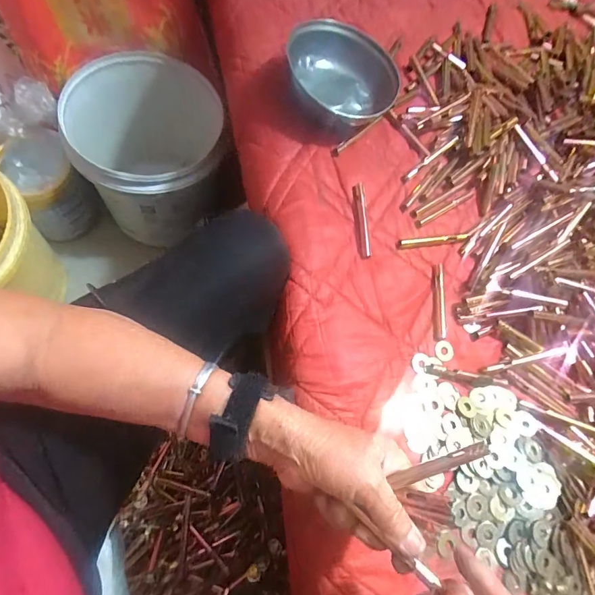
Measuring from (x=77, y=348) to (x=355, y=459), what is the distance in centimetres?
20.7

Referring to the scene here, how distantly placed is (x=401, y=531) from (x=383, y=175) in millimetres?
373

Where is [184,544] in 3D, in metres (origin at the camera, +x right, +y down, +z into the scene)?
(-0.161, 0.351, 0.551)

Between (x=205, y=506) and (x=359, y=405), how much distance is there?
0.34 m

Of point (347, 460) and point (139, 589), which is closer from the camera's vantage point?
point (347, 460)

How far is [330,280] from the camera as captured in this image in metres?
0.41

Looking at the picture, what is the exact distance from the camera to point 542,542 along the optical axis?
1.182 ft

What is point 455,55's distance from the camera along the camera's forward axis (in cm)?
55.7

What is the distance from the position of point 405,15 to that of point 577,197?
0.40 m

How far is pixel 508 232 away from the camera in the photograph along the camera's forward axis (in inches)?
18.94

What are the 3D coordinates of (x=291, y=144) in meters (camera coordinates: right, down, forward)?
(-0.007, -0.182, 0.462)

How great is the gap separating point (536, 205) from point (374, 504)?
0.42 m

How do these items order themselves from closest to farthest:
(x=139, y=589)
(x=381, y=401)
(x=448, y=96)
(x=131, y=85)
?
(x=381, y=401), (x=448, y=96), (x=139, y=589), (x=131, y=85)

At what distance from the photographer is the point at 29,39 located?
771 mm

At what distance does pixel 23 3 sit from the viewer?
70.1cm

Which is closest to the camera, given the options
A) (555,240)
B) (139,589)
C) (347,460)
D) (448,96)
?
(347,460)

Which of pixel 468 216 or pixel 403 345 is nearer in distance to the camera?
pixel 403 345

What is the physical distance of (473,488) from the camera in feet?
1.22

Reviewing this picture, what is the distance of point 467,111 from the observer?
1.651ft

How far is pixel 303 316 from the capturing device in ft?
1.31

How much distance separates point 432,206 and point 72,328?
1.318ft

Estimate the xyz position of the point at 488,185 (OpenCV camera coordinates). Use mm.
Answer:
(236, -138, 486)

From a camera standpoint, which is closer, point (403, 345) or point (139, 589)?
point (403, 345)
